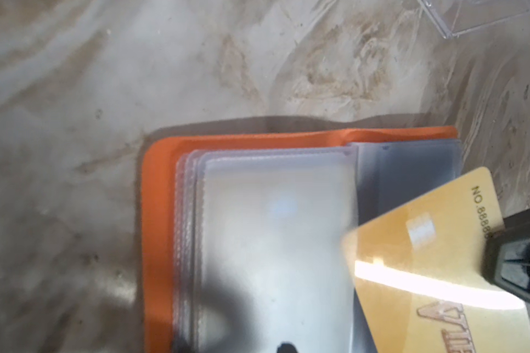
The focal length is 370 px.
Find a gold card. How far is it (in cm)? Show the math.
Location: (449, 326)
Edges: (372, 333), (500, 289)
Size in pixels = √((500 - 372)² + (333 - 289)²) = 135 px
True size ≈ 4.7 cm
Depth = focal length · true size / size in pixels = 370 · 4.7 / 135 = 12.9 cm
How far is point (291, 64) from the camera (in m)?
0.117
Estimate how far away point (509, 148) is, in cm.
22.6
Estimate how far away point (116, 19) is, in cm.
8.4
